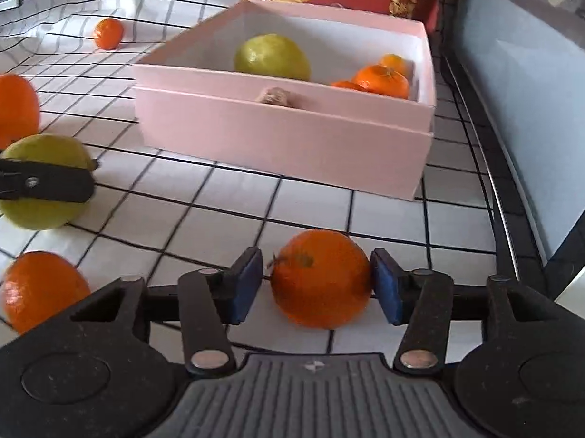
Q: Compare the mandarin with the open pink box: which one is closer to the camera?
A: the mandarin
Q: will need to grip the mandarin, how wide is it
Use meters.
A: about 0.038 m
